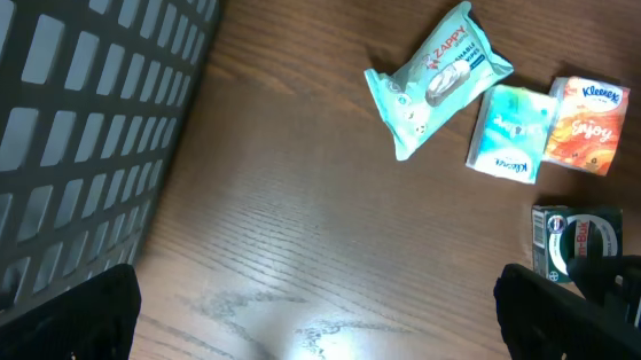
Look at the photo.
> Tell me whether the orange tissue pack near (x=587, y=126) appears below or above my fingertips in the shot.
Above.
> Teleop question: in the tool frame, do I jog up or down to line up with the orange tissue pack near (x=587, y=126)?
Down.
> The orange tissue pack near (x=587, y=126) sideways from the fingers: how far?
Right: 222 millimeters.
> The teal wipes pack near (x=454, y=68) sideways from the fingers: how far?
Right: 113 millimeters.
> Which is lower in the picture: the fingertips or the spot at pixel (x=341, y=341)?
The spot at pixel (x=341, y=341).
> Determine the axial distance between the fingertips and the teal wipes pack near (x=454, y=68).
Approx. 226 millimeters.
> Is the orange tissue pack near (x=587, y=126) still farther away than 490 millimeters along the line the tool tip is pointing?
No.
